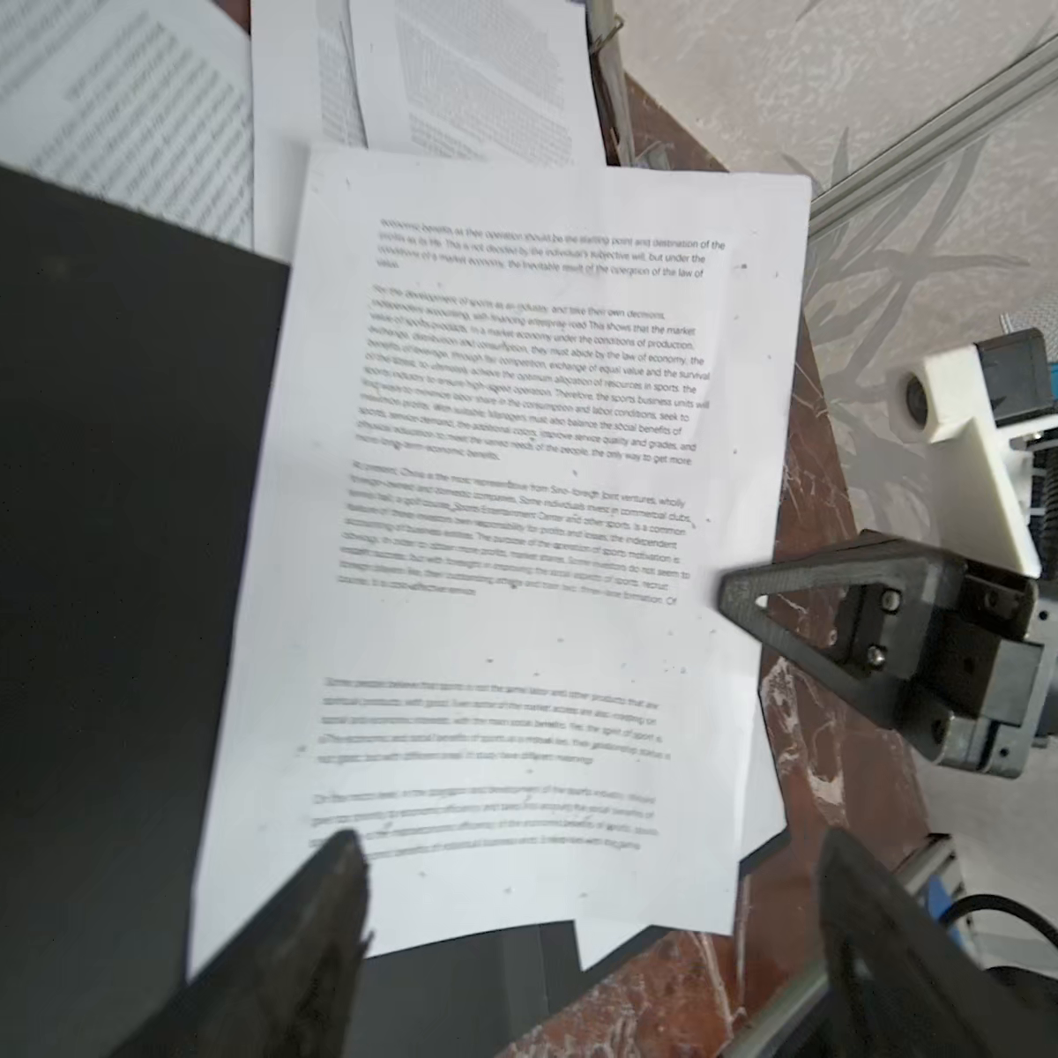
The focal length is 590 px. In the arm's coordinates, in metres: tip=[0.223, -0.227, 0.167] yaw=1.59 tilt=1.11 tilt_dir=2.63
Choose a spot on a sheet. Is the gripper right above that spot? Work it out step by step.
Sheet: at (495, 674)
Where the gripper would land: (241, 840)
Gap right in the picture ≈ 0.069 m
Gap up in the picture ≈ 0.054 m
Picture right, in the arm's axes = (cos(yaw), sin(yaw)) = (cos(1.59), sin(1.59)) = (-0.019, 1.000)
Picture up, in the arm's axes = (-sin(yaw), cos(yaw)) = (-1.000, -0.019)
Move = gap right × picture right + gap up × picture up = 0.069 × (-0.019, 1.000) + 0.054 × (-1.000, -0.019) = (-0.055, 0.068) m
New position = tip + move = (0.223, -0.227) + (-0.055, 0.068) = (0.168, -0.159) m
Distance to move = √((-0.055)² + 0.068²) = 0.087 m
Lined up (within 0.02 m)? 0.087 ≥ 0.02, so no
